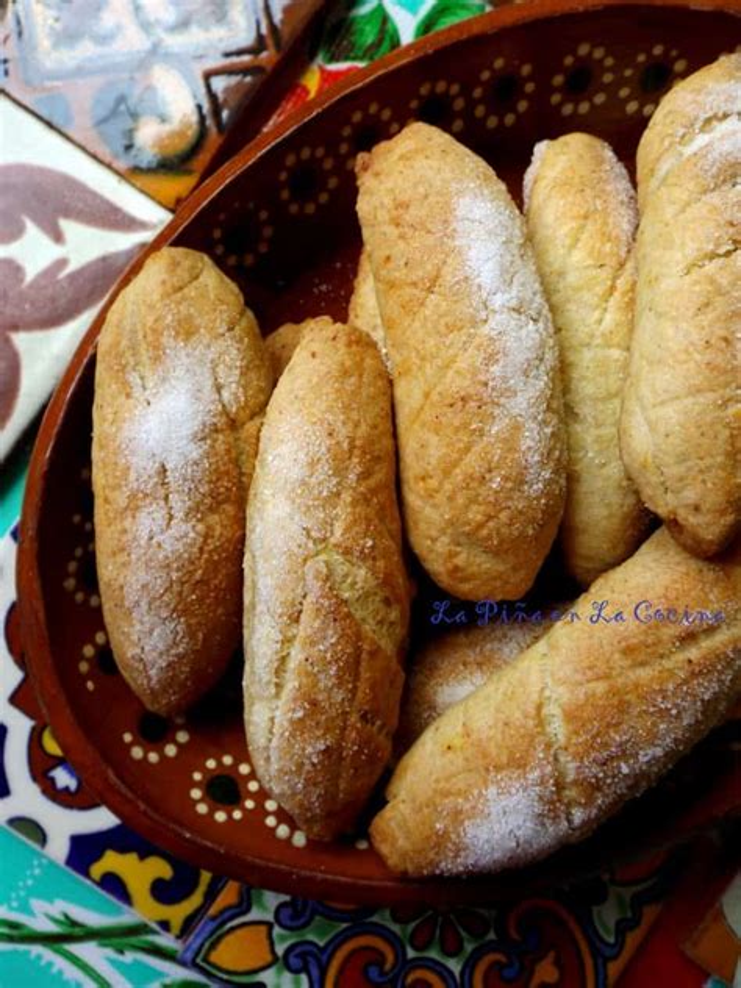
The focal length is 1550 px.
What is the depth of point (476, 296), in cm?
37.7
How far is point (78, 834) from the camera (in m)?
0.454
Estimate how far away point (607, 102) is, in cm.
44.0
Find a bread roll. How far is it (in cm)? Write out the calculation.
Pixel: (324, 582)
Opposite edges: (319, 835), (333, 324)
Size in pixels = sqrt((333 - 319)^2 + (835 - 324)^2) = 511 px
Actual size ≈ 12.5 cm
Depth = focal length * actual size / size in pixels = 1550 * 12.5 / 511 = 37.9 cm
